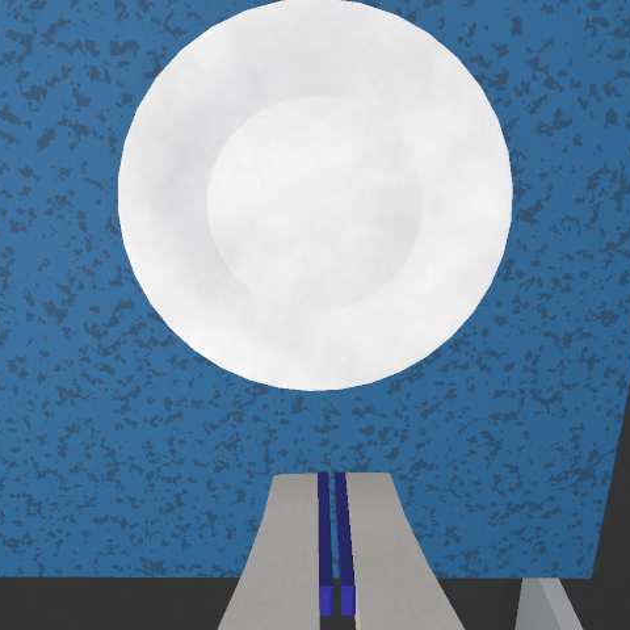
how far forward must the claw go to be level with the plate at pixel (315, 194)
Roughly 0.28 meters ahead of the tips.

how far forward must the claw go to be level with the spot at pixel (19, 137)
Roughly 0.29 meters ahead of the tips.

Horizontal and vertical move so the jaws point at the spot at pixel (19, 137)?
The offset is 0.17 meters to the left and 0.03 meters up.

